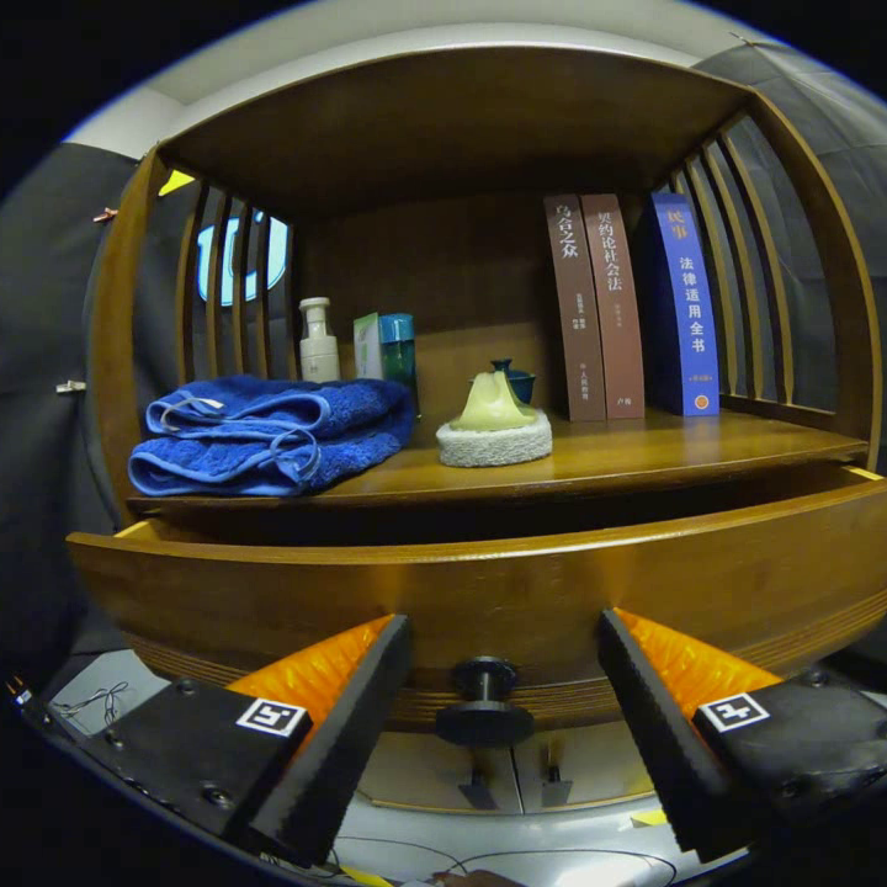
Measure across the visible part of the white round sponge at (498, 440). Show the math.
Real span ≈ 6.7 cm
Edge pixels: (439, 448), (551, 433)
Span in the image = √((551 − 439)² + (448 − 433)²) = 113 px
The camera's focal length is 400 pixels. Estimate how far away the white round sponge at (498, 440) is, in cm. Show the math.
Distance from the camera = focal length × real span ÷ span in the image = 400 × 6.7 ÷ 113 = 23.7 cm
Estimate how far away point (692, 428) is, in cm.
29.5
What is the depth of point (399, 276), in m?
0.481
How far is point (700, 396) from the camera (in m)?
0.347
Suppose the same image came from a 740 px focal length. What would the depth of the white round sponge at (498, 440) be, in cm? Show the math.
Distance from the camera = focal length × real span ÷ span in the image = 740 × 6.7 ÷ 113 = 43.9 cm
